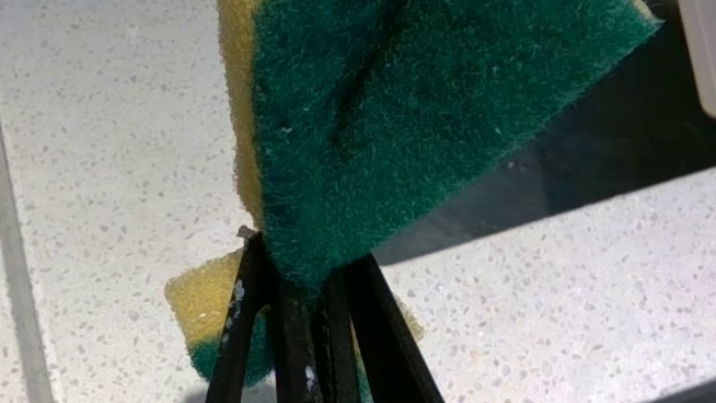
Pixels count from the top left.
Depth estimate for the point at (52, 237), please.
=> 34.6cm
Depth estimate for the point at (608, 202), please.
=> 39.5cm
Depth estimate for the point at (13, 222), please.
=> 33.4cm
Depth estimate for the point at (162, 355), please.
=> 31.8cm
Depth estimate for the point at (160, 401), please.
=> 30.7cm
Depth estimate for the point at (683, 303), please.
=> 36.4cm
